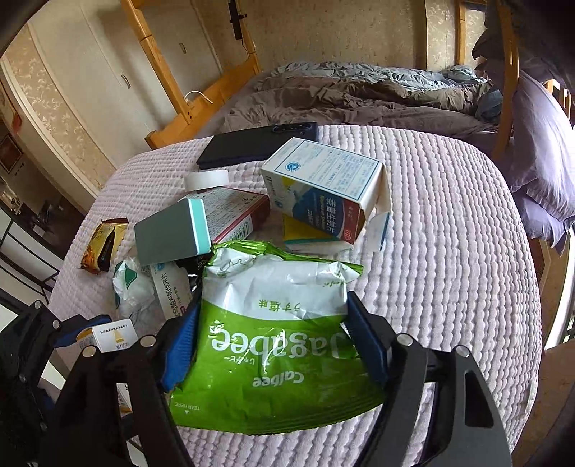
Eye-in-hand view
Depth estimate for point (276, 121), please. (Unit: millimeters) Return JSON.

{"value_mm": 944}

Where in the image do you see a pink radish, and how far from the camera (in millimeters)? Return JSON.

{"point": null, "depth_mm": null}

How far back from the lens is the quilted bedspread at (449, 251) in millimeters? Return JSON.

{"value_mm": 147}

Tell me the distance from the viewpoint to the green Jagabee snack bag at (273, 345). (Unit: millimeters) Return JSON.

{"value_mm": 92}

